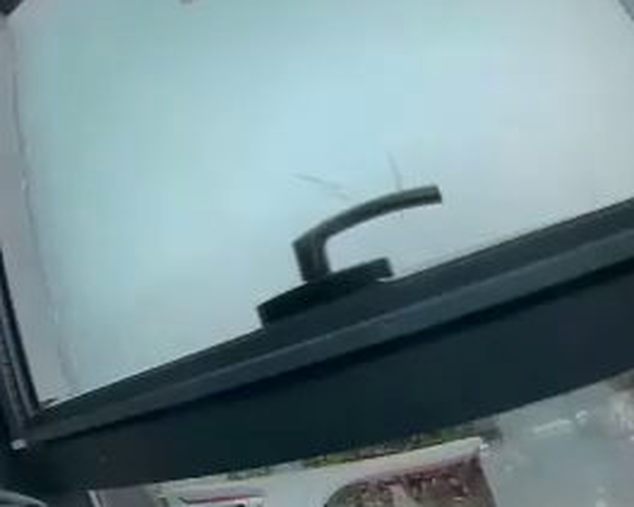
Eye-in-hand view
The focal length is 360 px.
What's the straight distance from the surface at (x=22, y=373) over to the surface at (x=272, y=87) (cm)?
It's about 42.7 cm.
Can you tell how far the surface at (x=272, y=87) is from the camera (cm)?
I'd say 33.7 cm.
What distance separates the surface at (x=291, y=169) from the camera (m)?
0.324 m, roughly.
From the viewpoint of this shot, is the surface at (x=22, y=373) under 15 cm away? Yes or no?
No.
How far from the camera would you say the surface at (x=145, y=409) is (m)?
0.279 m, roughly.
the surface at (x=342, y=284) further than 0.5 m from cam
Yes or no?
No.
